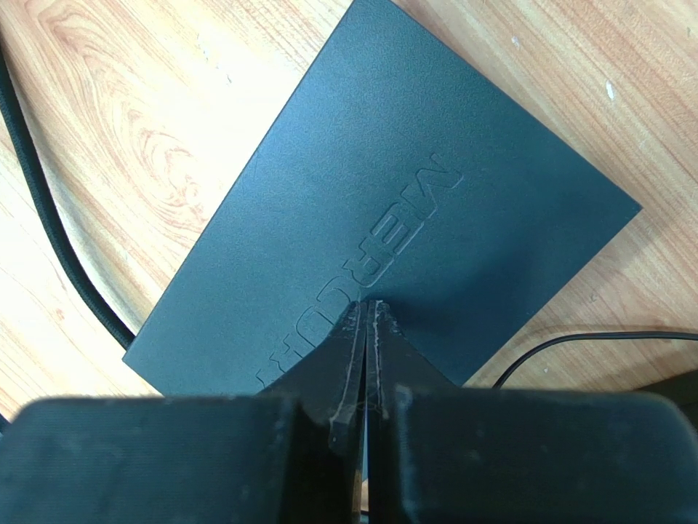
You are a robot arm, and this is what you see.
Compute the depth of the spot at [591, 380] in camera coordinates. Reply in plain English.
About 165 mm from the camera.
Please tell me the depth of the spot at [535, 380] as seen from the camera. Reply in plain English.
It's about 170 mm away.
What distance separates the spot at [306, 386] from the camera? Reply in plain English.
That's 84 mm.
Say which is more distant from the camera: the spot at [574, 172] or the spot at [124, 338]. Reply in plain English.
I think the spot at [124, 338].
